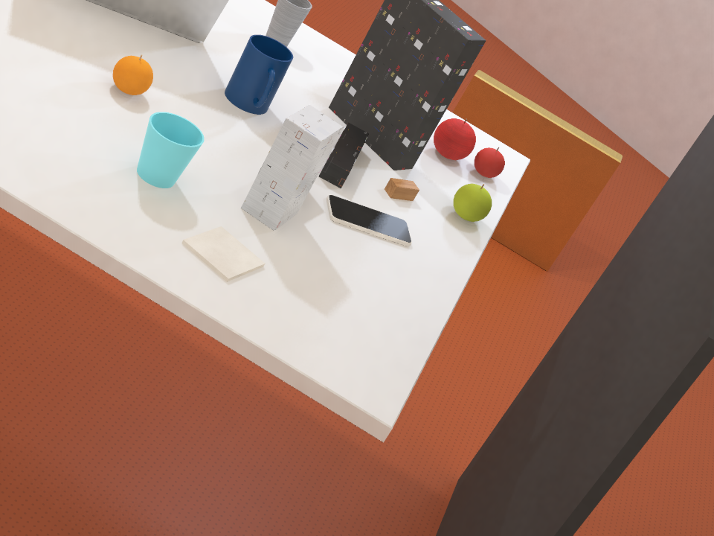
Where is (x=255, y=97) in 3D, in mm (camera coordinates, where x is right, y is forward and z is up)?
(-181, 2337, 304)

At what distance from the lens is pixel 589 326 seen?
258.4 centimetres

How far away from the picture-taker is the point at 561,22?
5.679 meters

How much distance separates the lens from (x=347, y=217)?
2197 millimetres

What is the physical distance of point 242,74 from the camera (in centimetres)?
232.7

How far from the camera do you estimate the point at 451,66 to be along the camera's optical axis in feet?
7.629

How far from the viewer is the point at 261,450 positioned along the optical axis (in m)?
2.925

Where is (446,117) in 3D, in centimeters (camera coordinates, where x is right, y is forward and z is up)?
(18.8, 275.1, 31.5)

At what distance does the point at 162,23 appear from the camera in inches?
96.41

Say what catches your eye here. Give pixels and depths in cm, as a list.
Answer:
- block (401, 189): 234.1 cm
- mug (258, 74): 231.4 cm

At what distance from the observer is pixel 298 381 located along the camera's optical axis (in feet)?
5.960

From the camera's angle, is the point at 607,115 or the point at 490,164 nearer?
the point at 490,164

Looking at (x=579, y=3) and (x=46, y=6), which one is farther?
(x=579, y=3)

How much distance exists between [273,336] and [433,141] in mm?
849

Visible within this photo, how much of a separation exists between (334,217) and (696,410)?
2.167 meters

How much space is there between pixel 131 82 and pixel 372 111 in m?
0.493

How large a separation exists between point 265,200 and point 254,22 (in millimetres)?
744

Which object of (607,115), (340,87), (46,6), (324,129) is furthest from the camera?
(607,115)
